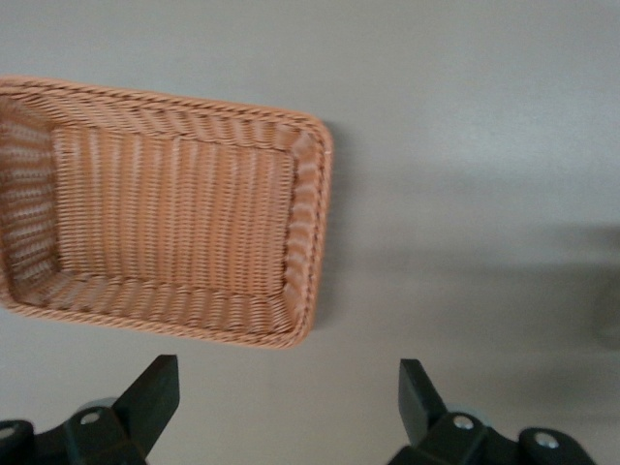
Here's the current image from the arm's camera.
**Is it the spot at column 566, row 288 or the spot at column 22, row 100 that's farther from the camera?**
The spot at column 566, row 288

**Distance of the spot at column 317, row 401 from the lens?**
0.48 m

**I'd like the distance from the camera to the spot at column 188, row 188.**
0.42 m

